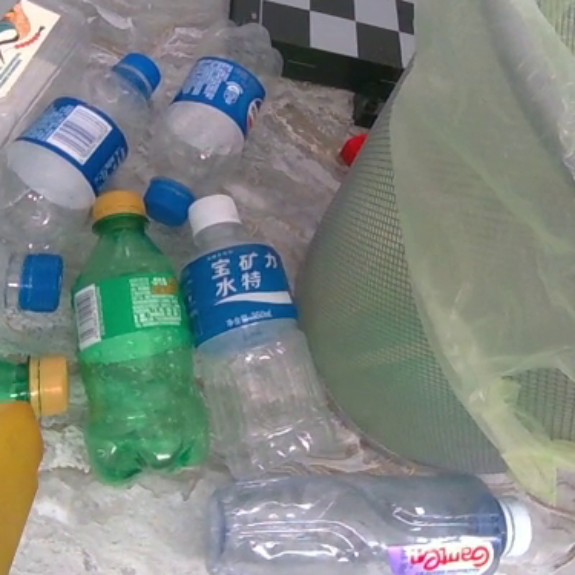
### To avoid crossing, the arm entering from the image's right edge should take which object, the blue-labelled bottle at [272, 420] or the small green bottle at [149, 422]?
The blue-labelled bottle.

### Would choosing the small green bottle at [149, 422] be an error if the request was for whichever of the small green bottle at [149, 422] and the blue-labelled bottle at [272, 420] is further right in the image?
Yes.

